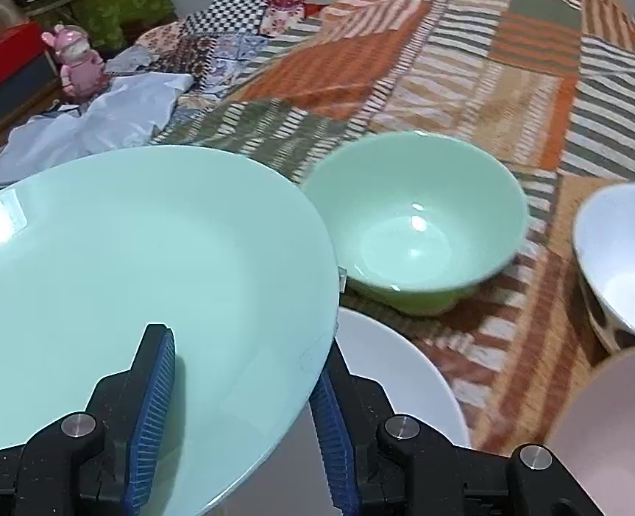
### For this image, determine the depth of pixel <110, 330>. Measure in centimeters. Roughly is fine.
Around 13 cm.

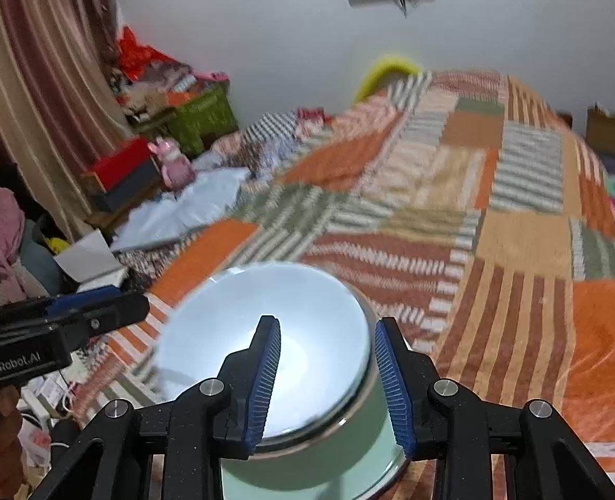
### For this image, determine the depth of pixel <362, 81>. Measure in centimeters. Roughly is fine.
Around 151 cm.

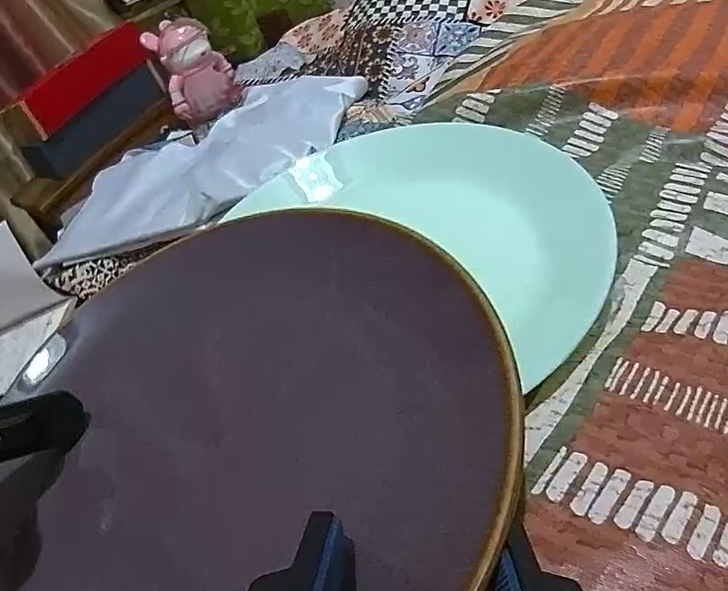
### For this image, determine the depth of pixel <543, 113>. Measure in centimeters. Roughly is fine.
Around 29 cm.

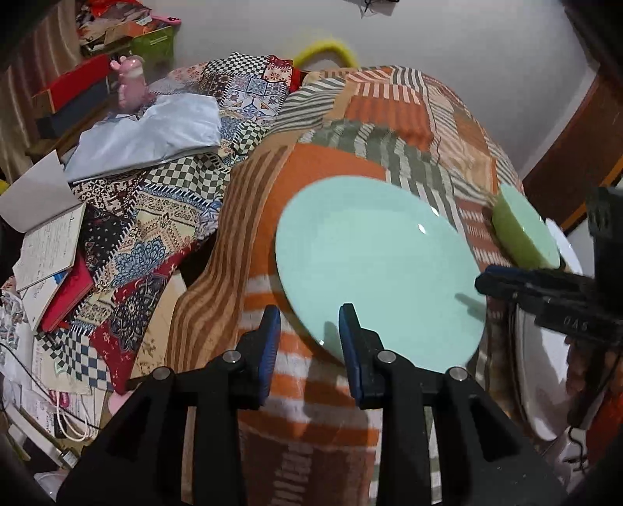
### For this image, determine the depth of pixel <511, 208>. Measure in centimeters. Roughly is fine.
Around 21 cm.

